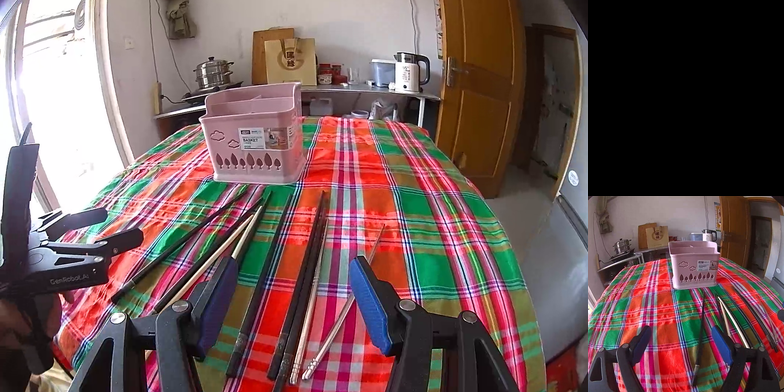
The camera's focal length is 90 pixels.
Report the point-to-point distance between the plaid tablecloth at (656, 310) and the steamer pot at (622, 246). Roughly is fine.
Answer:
1.31 meters
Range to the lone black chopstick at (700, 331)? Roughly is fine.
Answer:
0.17 meters
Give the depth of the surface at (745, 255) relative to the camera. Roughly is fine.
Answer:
1.47 meters
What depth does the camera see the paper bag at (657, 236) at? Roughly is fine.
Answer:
1.08 meters
